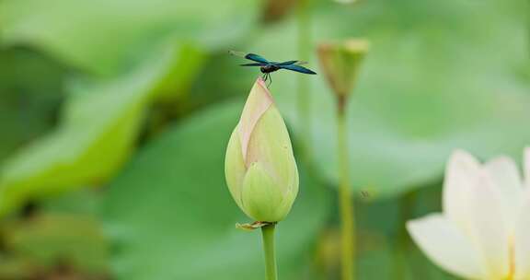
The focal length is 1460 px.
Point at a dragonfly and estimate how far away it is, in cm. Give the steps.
Pixel: (271, 64)
Edges: (230, 53), (316, 73)
Size in the image = sqrt((316 - 230)**2 + (73 - 53)**2) = 88 px
Real size ~ 6.2 cm
Depth = focal length * real size / size in the image = 1460 * 6.2 / 88 = 102.9 cm
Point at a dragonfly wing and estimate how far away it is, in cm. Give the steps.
Pixel: (290, 63)
Edges: (273, 64), (306, 62)
Size in the image = sqrt((306 - 273)**2 + (64 - 62)**2) = 33 px
Real size ~ 2.3 cm
Depth = focal length * real size / size in the image = 1460 * 2.3 / 33 = 101.8 cm
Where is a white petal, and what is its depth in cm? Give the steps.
Pixel: (459, 187)
Edges: (456, 225), (463, 151)
Size in the image = sqrt((463 - 456)**2 + (225 - 151)**2) = 74 px
Real size ~ 6.4 cm
Depth = focal length * real size / size in the image = 1460 * 6.4 / 74 = 126.3 cm
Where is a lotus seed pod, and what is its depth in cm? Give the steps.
Pixel: (342, 64)
Edges: (338, 97), (348, 40)
Size in the image = sqrt((348 - 338)**2 + (97 - 40)**2) = 58 px
Real size ~ 5.8 cm
Depth = focal length * real size / size in the image = 1460 * 5.8 / 58 = 146.0 cm
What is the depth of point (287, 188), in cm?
101.3
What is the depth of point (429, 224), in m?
1.266
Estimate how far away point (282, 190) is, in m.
1.011
